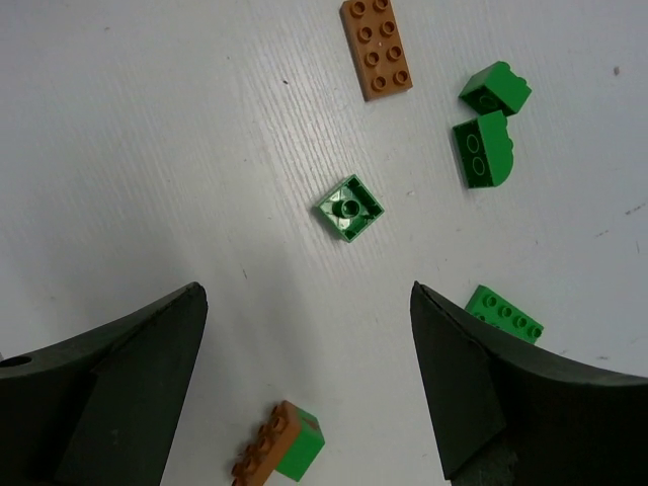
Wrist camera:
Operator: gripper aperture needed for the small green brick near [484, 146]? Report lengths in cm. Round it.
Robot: It's about 4 cm across.
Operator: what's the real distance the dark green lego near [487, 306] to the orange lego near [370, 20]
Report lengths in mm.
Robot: roughly 216 mm
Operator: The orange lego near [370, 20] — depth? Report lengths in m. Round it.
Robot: 0.26 m or so.
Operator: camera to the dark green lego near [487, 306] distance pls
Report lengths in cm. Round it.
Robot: Around 29 cm.
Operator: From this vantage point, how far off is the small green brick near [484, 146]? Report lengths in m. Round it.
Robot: Depth: 0.26 m.
